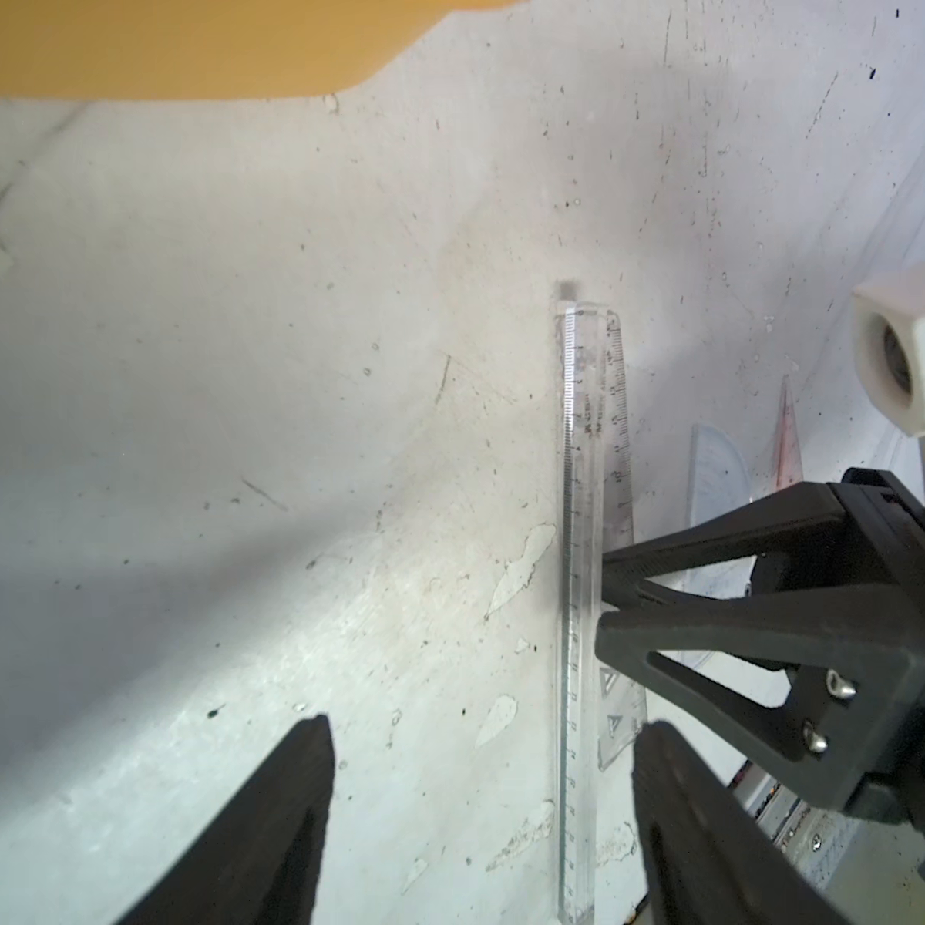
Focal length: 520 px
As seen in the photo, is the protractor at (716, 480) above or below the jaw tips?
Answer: above
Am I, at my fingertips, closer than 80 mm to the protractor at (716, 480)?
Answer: no
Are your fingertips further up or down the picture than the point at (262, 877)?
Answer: up
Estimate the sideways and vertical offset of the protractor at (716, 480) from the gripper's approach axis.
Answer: 104 mm to the right; 29 mm down
